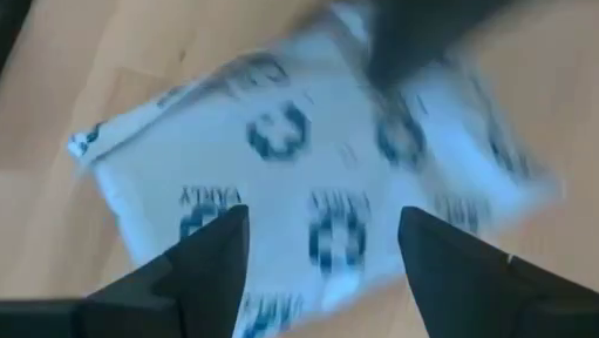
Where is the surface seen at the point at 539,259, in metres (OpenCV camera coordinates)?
(0.117, 0.044, 0.185)

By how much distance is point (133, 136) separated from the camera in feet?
0.456

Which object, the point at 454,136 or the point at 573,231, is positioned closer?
the point at 454,136

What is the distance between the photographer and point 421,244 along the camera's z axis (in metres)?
0.091

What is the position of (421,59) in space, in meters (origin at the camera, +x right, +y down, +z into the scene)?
(0.043, -0.039, 0.134)

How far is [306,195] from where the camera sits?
14.0 centimetres

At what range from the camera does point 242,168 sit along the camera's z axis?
5.51 inches

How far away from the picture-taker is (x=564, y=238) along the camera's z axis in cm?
18.7

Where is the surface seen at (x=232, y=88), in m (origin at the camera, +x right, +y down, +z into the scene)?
(-0.026, -0.031, 0.144)

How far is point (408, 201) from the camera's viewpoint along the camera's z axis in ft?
0.466

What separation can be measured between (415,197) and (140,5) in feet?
0.572

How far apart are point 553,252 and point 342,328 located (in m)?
0.109

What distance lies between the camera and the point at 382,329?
0.181m

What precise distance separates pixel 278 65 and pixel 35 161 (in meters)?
0.140

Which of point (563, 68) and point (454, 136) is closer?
point (454, 136)

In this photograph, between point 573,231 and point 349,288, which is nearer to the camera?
point 349,288

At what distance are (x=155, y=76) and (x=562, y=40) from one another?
215 millimetres

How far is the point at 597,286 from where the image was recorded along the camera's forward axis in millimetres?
184

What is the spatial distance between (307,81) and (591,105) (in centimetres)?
15.5

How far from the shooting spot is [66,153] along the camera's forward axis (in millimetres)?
192

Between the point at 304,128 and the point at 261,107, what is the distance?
18mm
